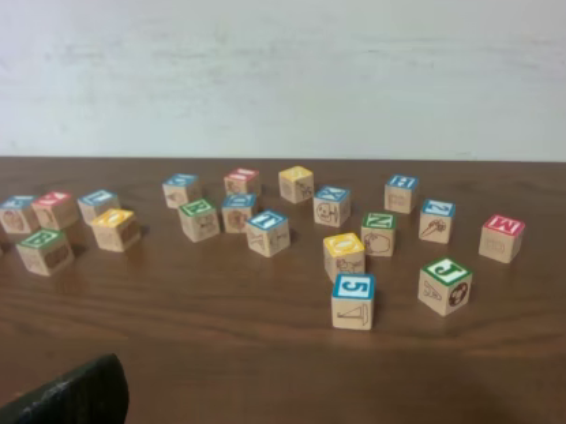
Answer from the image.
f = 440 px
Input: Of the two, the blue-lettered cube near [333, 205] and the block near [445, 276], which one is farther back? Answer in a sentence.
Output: The blue-lettered cube is the more distant one.
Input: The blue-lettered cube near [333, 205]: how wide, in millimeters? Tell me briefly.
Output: 37 millimeters, roughly.
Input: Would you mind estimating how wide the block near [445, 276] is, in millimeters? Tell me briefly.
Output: Close to 47 millimeters.
